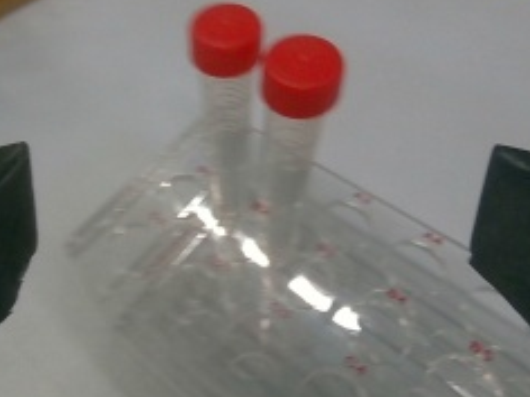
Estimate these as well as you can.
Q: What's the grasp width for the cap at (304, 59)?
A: 2 cm
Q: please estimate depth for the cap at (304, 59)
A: 12 cm
